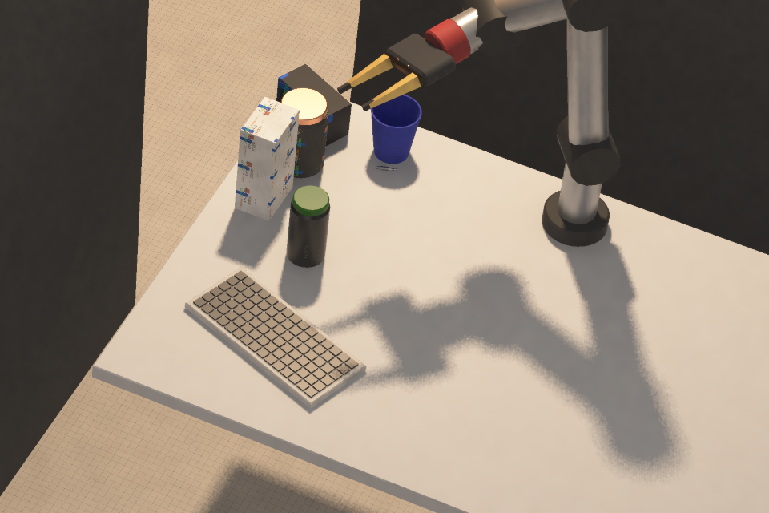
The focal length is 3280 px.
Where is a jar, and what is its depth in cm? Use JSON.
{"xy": [308, 227], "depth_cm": 551.0}
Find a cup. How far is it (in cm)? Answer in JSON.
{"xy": [395, 128], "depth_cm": 570.3}
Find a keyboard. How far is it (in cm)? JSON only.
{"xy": [275, 337], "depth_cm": 544.7}
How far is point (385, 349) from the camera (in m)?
5.473
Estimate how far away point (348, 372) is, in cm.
541.0
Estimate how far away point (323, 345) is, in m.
5.443
